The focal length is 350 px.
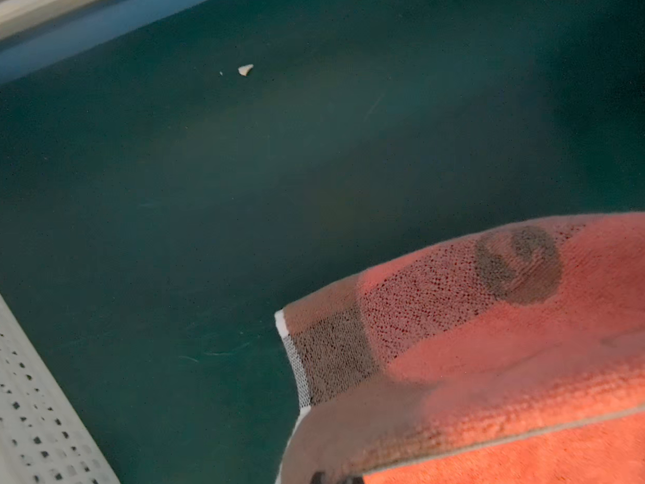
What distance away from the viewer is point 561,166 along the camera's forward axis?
0.246 metres

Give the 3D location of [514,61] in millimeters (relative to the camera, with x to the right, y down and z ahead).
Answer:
(143, -124, 267)

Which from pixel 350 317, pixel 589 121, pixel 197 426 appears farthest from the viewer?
pixel 589 121

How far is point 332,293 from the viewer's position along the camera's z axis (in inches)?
7.56

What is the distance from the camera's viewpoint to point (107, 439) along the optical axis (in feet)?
0.765

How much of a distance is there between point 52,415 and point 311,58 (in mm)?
288

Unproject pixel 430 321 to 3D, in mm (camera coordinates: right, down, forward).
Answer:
(55, 38, 173)

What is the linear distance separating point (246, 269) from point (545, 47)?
0.881 feet

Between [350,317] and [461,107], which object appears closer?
[350,317]

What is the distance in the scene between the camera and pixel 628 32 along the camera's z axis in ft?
0.864

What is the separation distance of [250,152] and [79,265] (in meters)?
0.148

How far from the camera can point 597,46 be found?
26.3cm

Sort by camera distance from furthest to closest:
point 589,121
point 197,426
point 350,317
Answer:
1. point 589,121
2. point 197,426
3. point 350,317

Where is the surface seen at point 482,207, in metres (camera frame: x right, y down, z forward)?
(0.113, -0.021, 0.245)

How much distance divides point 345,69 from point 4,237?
0.285 m

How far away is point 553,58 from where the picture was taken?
0.264 metres

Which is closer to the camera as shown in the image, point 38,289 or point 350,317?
point 350,317

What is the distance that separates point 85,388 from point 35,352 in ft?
0.140

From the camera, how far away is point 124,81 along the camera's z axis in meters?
0.293

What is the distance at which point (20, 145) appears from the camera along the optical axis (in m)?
0.289

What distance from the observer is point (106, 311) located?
0.253m

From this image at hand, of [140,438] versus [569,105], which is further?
[569,105]

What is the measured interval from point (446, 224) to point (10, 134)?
0.344 metres
